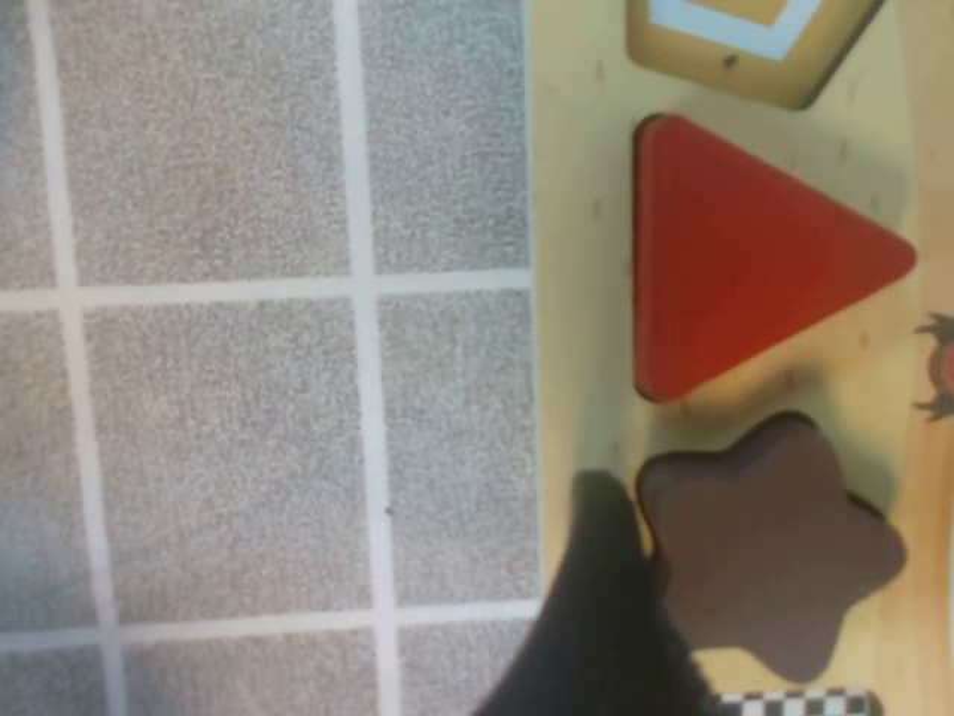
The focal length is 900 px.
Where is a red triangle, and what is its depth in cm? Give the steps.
Pixel: (732, 252)
Edge pixels: (634, 258), (914, 258)
Size in the image = 914 - 634 = 280 px
Actual size ≈ 3.4 cm
Depth = focal length * actual size / size in the image = 900 * 3.4 / 280 = 10.9 cm
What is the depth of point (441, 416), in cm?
12.5
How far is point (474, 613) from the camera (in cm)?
13.0
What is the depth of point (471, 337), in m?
0.124
